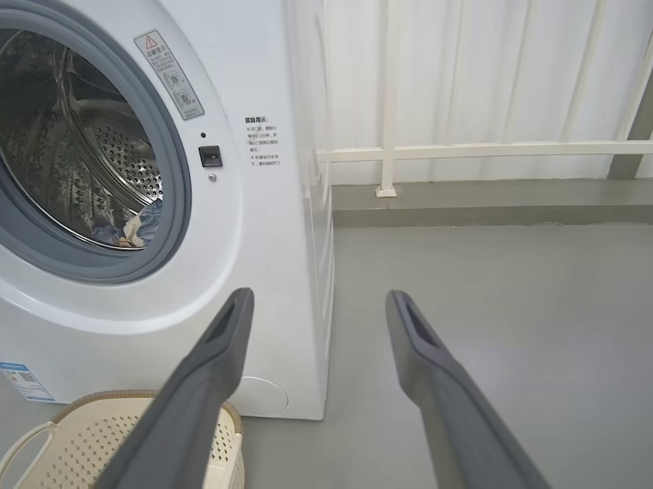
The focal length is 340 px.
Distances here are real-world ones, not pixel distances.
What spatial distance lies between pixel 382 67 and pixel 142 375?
1.201 m

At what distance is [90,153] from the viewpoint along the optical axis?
727 mm

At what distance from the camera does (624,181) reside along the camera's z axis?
132.3 cm

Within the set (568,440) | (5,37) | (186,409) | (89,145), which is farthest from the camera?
(89,145)

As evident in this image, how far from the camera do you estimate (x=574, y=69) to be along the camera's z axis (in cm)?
117.0

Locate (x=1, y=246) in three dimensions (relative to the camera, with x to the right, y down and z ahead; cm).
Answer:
(-46.0, 0.0, 42.9)

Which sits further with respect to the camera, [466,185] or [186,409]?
[466,185]

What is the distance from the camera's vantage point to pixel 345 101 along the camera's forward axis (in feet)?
4.182

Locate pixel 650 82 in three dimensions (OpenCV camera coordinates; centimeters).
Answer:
(109.4, -55.0, 114.8)

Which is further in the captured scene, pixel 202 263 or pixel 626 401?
pixel 626 401

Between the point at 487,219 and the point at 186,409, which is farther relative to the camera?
the point at 487,219

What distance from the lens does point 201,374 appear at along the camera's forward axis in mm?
70

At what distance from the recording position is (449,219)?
1.220 m

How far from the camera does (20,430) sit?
551mm

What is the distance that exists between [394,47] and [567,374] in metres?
1.068

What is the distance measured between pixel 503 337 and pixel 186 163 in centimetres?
73.0

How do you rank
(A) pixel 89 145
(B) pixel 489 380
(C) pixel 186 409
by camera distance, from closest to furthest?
(C) pixel 186 409, (B) pixel 489 380, (A) pixel 89 145

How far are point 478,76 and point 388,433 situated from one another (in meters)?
1.195

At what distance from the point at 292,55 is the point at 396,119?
106.4cm

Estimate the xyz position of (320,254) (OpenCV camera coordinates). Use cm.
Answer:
(-1.1, 1.6, 51.4)

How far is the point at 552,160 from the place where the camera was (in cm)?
132.7

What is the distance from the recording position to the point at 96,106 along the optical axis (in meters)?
0.685

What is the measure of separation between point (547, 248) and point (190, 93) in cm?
112.1
